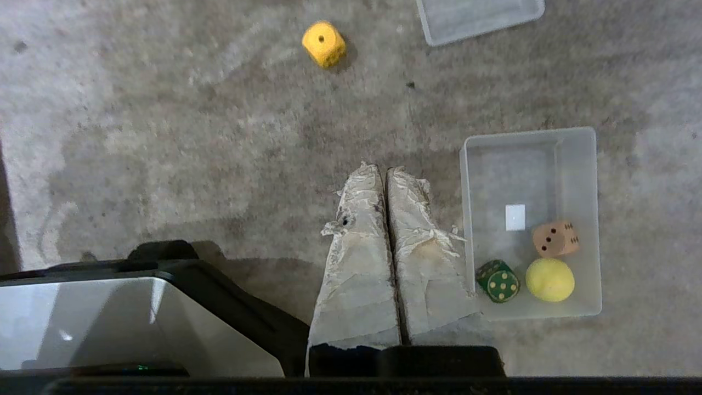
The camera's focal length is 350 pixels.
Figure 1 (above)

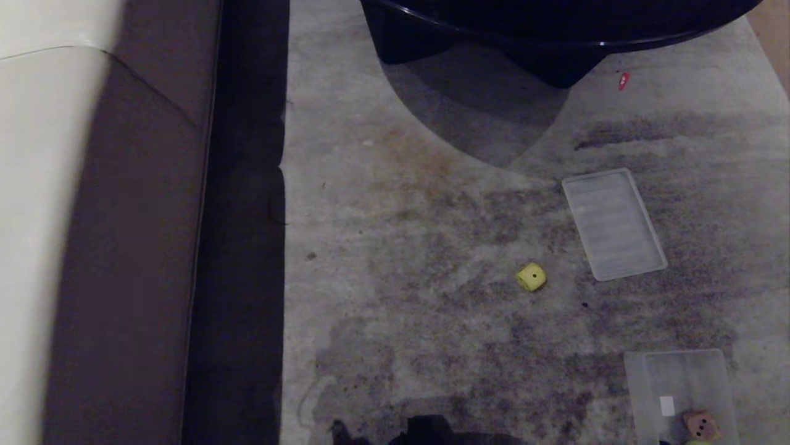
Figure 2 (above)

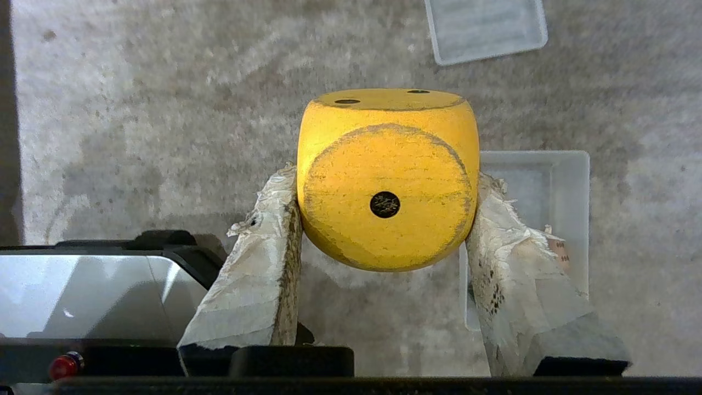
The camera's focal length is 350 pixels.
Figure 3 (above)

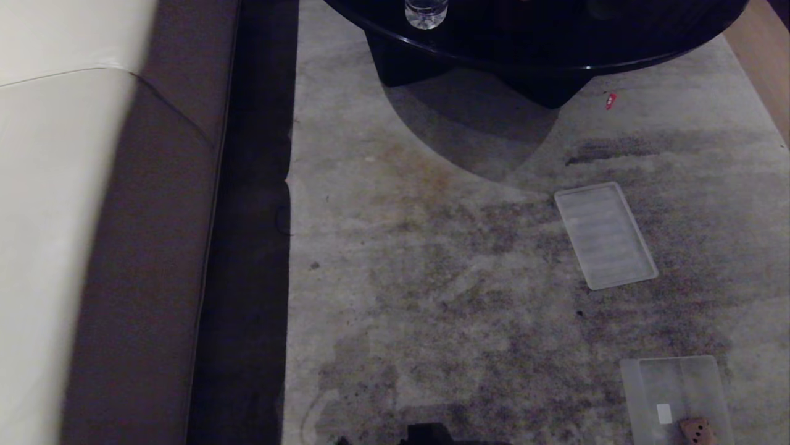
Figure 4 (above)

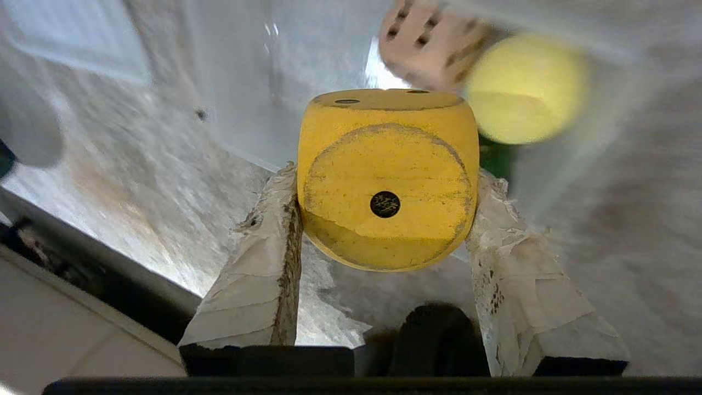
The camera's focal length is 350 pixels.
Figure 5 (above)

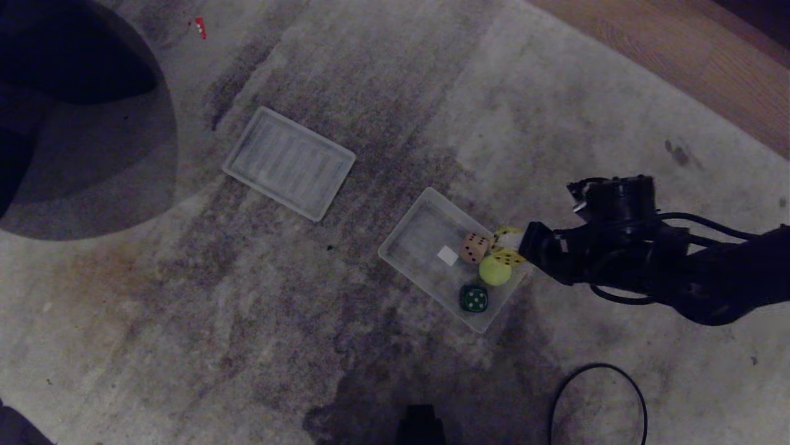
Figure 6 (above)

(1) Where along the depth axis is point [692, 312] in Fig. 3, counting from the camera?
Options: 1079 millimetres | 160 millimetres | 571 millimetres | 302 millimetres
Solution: 571 millimetres
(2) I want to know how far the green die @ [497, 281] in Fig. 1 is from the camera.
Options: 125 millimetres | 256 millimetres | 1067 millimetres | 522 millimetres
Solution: 522 millimetres
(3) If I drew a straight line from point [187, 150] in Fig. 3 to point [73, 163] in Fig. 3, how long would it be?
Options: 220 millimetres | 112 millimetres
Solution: 220 millimetres
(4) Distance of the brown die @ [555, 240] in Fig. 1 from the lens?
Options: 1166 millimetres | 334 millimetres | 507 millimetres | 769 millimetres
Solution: 507 millimetres
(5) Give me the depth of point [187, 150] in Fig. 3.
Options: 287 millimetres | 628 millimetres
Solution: 628 millimetres
